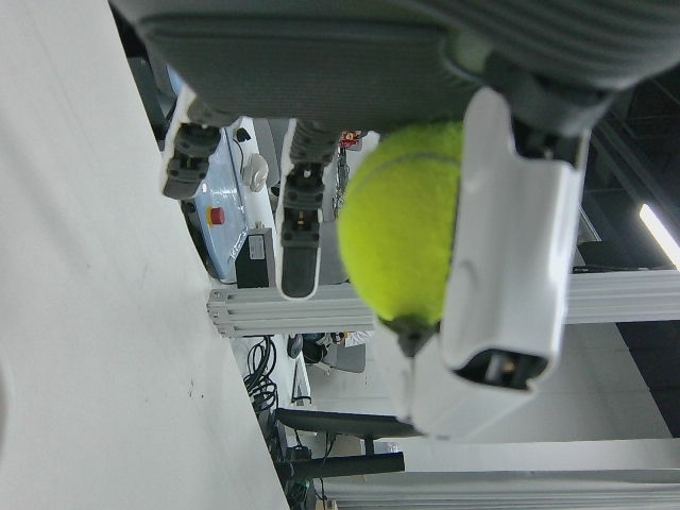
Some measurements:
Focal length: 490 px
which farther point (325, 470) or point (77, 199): Point (325, 470).
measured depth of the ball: 11.0 centimeters.
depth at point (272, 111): 10.4 centimeters.
